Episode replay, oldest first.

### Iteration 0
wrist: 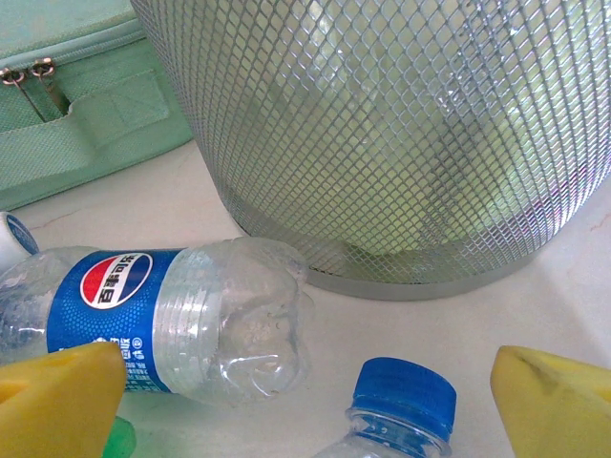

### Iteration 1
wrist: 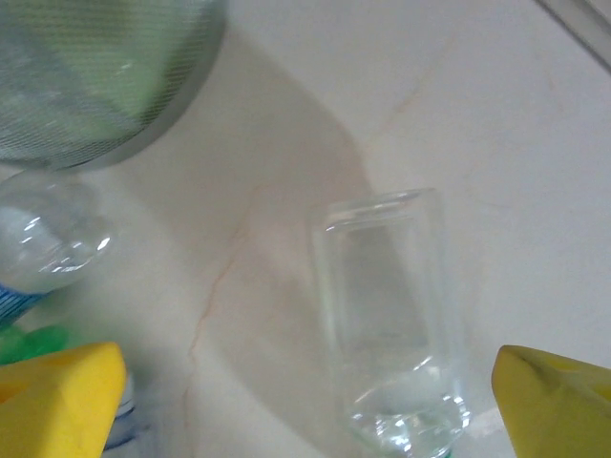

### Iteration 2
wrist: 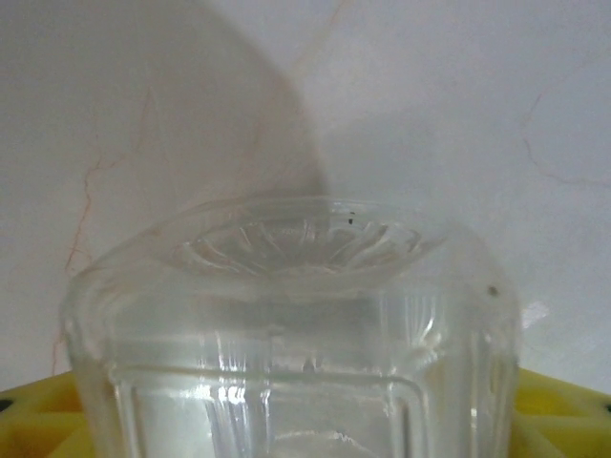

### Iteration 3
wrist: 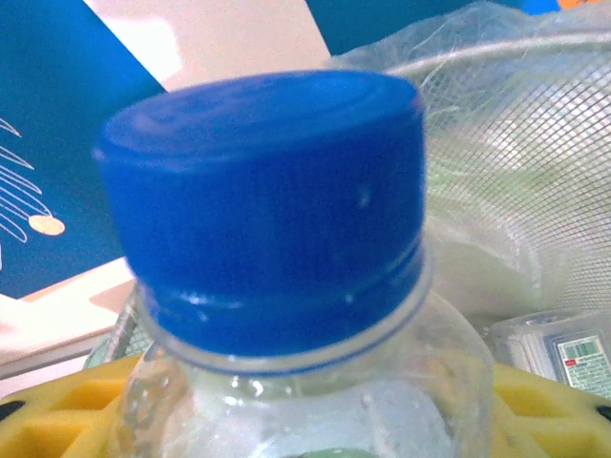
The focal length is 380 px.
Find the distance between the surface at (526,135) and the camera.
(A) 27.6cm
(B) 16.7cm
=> (B)
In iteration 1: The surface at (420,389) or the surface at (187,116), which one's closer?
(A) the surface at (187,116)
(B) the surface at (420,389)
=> (B)
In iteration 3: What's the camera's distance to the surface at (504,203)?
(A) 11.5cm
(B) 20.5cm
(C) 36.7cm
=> (B)
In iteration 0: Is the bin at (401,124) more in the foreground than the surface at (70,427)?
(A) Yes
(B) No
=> (B)
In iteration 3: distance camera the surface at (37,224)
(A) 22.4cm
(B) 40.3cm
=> (B)
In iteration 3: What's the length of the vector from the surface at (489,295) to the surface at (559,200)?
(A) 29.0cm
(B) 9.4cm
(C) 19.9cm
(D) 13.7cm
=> (B)
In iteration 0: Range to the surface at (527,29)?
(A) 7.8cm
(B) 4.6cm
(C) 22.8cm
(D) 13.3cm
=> (A)
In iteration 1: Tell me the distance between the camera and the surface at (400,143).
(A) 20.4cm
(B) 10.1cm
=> (A)
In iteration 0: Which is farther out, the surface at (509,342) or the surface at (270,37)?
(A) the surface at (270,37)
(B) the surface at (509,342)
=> (B)
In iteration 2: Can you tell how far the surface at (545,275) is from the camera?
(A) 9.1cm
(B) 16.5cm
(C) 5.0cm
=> (A)
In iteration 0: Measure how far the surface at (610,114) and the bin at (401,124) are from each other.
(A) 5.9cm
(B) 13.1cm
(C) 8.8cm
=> (A)
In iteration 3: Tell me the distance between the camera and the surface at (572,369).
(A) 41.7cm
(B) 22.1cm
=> (B)
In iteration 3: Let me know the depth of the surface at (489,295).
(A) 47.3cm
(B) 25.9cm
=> (B)
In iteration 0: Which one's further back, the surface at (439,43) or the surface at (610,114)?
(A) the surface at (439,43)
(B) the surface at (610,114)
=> (B)
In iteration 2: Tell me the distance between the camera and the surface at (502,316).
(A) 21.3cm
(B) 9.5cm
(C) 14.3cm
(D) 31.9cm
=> (B)
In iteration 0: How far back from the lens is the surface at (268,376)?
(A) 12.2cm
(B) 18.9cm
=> (A)
